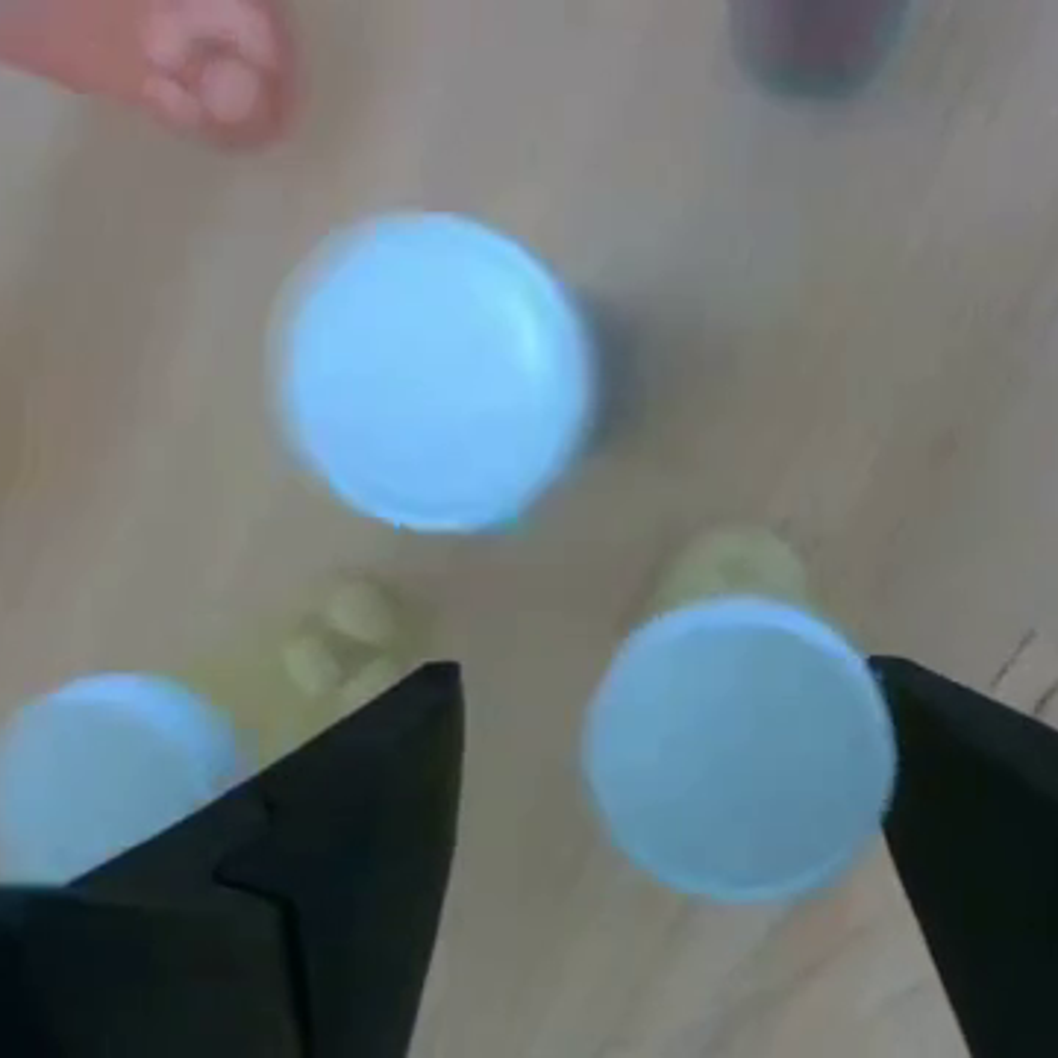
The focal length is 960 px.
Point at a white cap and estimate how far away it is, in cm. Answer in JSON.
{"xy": [430, 336], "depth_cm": 7.9}
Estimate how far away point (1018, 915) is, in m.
0.07
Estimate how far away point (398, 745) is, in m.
0.08
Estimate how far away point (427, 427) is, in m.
0.08
